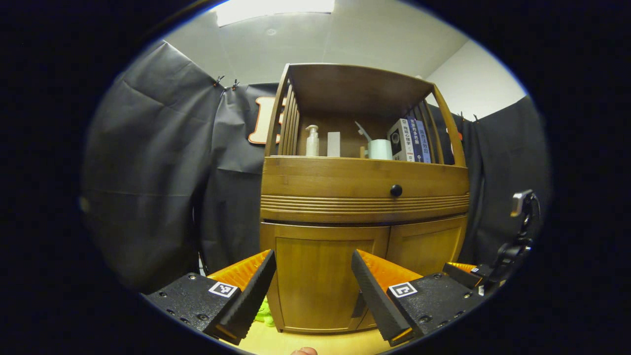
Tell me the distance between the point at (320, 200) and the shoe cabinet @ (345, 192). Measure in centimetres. Roughly 5.2 centimetres
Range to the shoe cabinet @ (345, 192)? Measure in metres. Roughly 0.299 metres
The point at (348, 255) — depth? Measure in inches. Roughly 11.4 inches
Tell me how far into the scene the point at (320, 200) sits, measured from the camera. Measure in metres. Roughly 0.301 metres
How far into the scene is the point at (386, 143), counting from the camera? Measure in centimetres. Roughly 45.2 centimetres
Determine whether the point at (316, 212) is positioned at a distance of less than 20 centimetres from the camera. No
